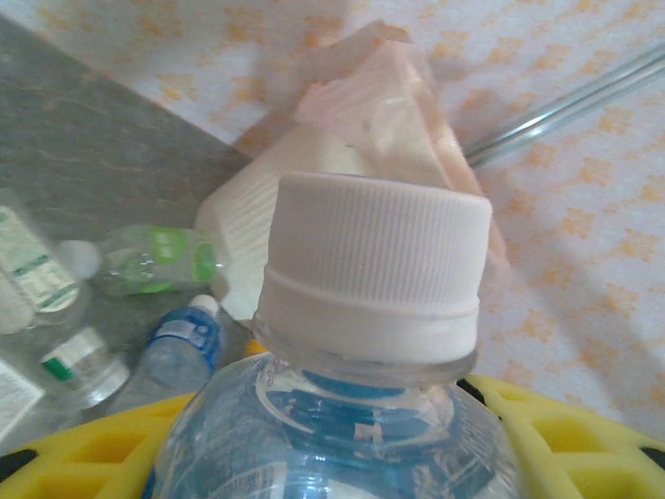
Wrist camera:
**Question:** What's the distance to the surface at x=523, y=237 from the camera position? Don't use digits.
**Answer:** seven hundred twenty-nine millimetres

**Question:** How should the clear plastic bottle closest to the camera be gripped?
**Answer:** Gently, to avoid crushing it

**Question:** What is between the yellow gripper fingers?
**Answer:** A clear plastic bottle with a white cap is between the yellow fingers.

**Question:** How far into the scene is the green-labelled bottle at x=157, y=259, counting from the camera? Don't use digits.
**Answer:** three hundred sixty-seven millimetres

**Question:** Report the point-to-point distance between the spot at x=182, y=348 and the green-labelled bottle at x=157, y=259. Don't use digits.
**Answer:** eighty-four millimetres

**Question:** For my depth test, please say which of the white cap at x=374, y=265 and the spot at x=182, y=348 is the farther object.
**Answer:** the spot at x=182, y=348

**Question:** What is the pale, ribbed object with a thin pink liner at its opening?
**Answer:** A bin or basket

